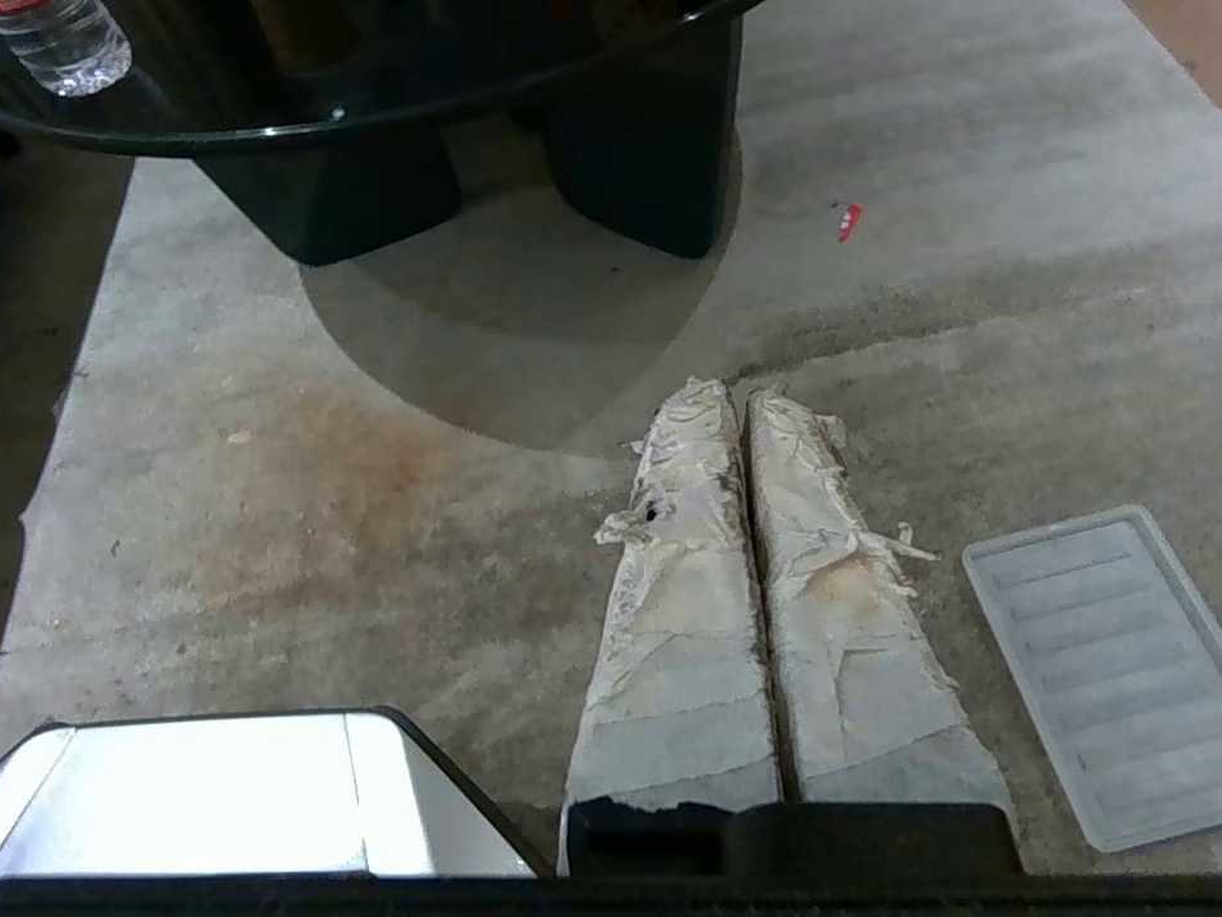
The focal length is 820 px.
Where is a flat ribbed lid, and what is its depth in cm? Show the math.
Position in the image: (1136, 676)
Endpoints: (1069, 521), (1207, 829)
Size in the image = sqrt((1207 - 1069)^2 + (829 - 521)^2) = 338 px
Actual size: about 27.2 cm
Depth = focal length * actual size / size in the image = 820 * 27.2 / 338 = 66.0 cm
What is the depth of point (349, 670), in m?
0.781
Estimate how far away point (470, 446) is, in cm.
90.1
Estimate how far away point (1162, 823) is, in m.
0.636
